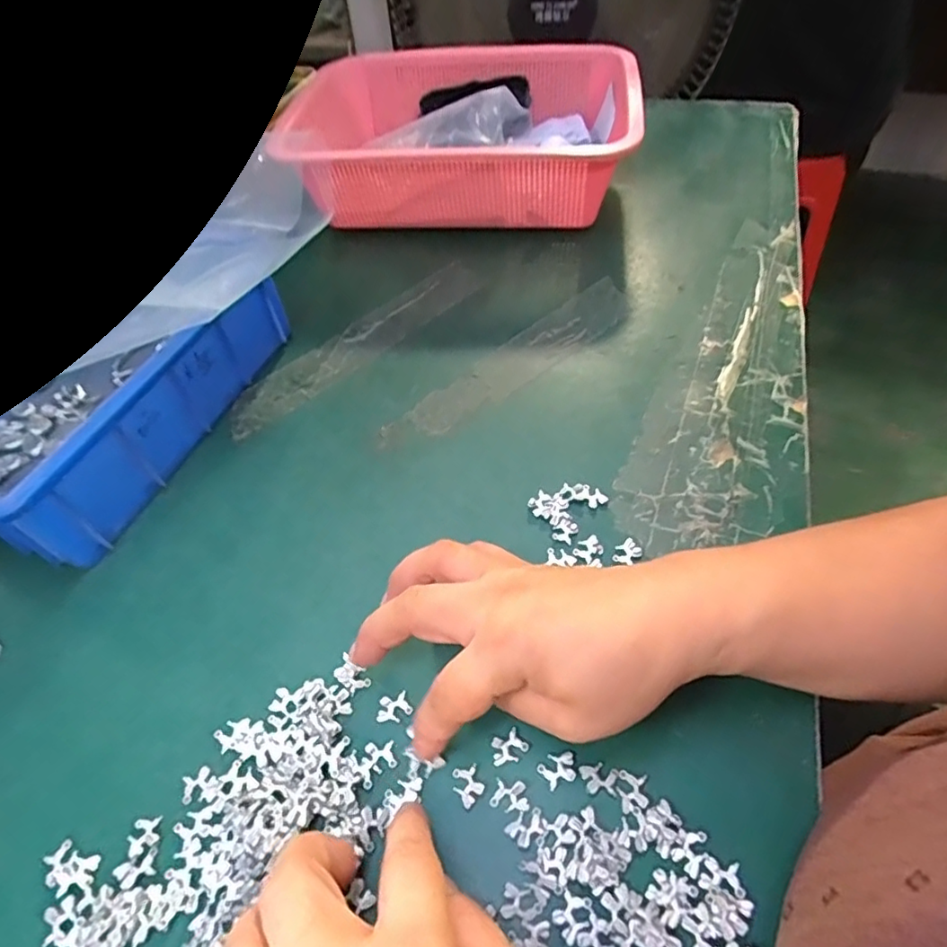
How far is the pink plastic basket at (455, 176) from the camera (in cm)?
52.4
